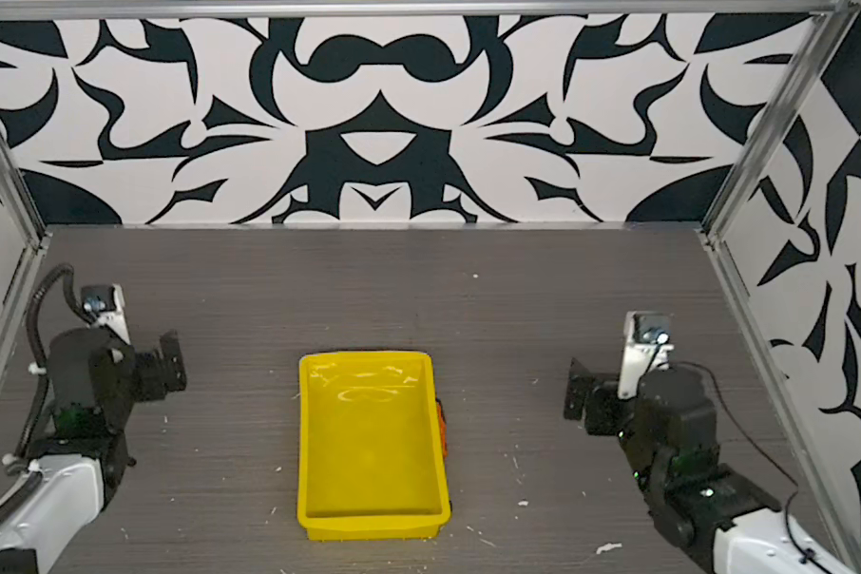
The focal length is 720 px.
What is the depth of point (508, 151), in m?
1.166
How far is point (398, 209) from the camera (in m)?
1.253
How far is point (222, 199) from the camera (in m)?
1.238
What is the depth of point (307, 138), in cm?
114.9
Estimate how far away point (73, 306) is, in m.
0.750
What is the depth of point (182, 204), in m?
1.248
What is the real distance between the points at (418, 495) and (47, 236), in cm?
78.7
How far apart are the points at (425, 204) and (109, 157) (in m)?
0.530
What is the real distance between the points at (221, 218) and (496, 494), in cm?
66.9
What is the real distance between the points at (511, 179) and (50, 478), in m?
0.885
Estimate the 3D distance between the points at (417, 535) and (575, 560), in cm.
19.4
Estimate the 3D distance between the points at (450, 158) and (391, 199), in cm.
12.5
